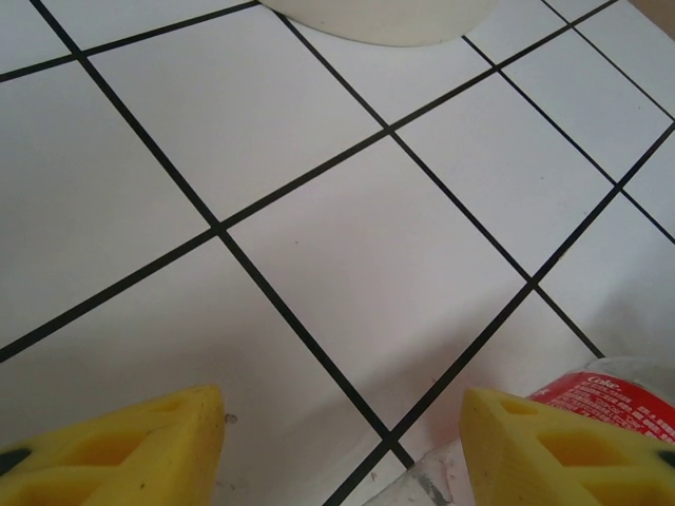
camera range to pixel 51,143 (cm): 16
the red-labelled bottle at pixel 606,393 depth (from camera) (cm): 12
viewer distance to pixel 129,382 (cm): 13
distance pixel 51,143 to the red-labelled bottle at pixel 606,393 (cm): 21
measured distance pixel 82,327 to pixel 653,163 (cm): 32
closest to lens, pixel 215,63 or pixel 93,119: pixel 93,119
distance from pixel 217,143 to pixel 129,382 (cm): 10
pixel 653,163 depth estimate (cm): 26
